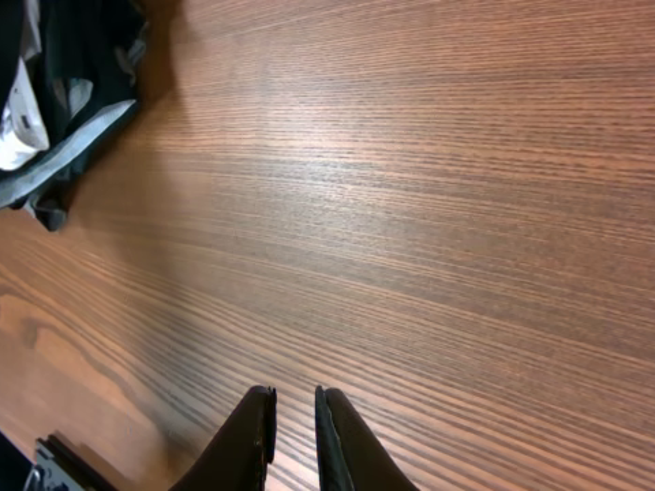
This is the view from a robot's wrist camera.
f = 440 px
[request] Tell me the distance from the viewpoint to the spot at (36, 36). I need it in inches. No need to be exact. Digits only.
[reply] 14
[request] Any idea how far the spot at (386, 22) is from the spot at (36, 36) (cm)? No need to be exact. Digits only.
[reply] 30
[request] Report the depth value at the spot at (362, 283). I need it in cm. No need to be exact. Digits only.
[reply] 30
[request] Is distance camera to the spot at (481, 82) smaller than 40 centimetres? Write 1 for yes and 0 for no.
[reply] 1
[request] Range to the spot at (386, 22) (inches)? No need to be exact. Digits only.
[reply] 12
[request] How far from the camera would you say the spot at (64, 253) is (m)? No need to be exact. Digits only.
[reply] 0.50
